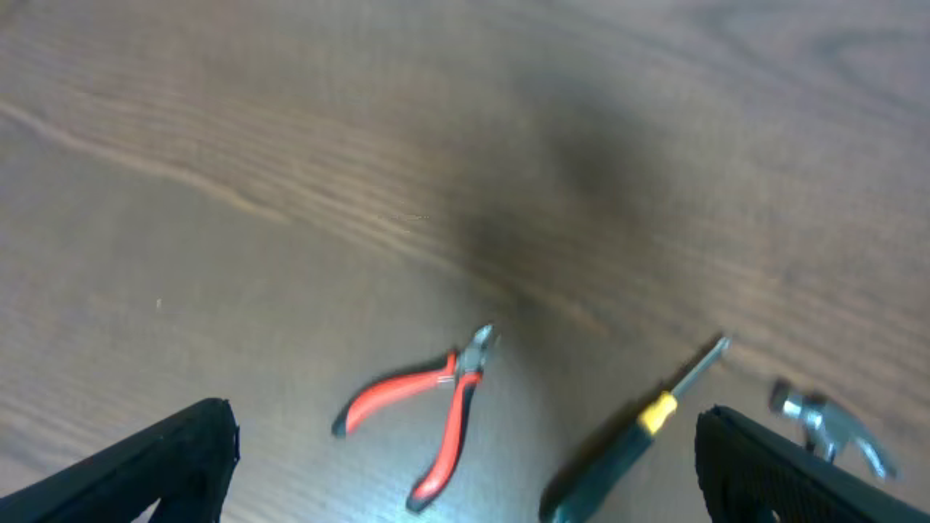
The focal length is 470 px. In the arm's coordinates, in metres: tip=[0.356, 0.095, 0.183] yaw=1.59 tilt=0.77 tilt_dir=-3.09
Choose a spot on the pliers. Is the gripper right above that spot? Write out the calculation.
Pliers: pixel (457, 369)
Going straight down, the gripper lands at: (474, 419)
Error right in the image ≈ -0.010 m
Error up in the image ≈ 0.028 m
Image right, in the arm's axes = (cos(yaw), sin(yaw)) = (cos(1.59), sin(1.59)) = (-0.019, 1.000)
Image up, in the arm's axes = (-sin(yaw), cos(yaw)) = (-1.000, -0.019)
Move = error right * image right + error up * image up = -0.010 * (-0.019, 1.000) + 0.028 * (-1.000, -0.019) = (-0.028, -0.011) m
New position = tip + move = (0.356, 0.095) + (-0.028, -0.011) = (0.328, 0.084) m
Distance to move = sqrt((-0.028)^2 + (-0.011)^2) = 0.030 m
Lined up (within 0.02 m)? 0.030 >= 0.02, so no
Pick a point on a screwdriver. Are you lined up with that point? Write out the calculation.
Screwdriver: pixel (589, 484)
Going straight down, the gripper lands at: (474, 419)
Error right in the image ≈ 0.062 m
Error up in the image ≈ -0.033 m
Image right, in the arm's axes = (cos(yaw), sin(yaw)) = (cos(1.59), sin(1.59)) = (-0.019, 1.000)
Image up, in the arm's axes = (-sin(yaw), cos(yaw)) = (-1.000, -0.019)
Move = error right * image right + error up * image up = 0.062 * (-0.019, 1.000) + (-0.033) * (-1.000, -0.019) = (0.032, 0.063) m
New position = tip + move = (0.356, 0.095) + (0.032, 0.063) = (0.388, 0.158) m
Distance to move = sqrt(0.032^2 + 0.063^2) = 0.071 m
Lined up (within 0.02 m)? 0.071 >= 0.02, so no
